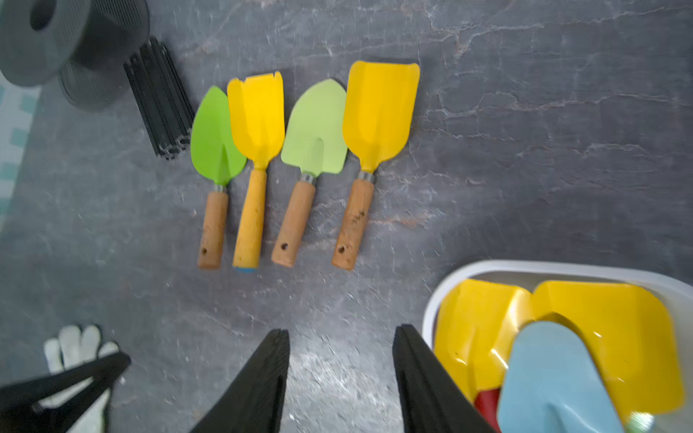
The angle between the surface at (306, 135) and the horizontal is 7 deg.
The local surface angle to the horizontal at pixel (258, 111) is 17 deg.
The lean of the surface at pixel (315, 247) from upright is 90 deg.
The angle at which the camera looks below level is 76 deg.
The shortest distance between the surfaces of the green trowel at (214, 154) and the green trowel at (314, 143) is 2.2 inches.
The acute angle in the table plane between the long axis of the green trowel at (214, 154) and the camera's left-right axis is 74 deg.
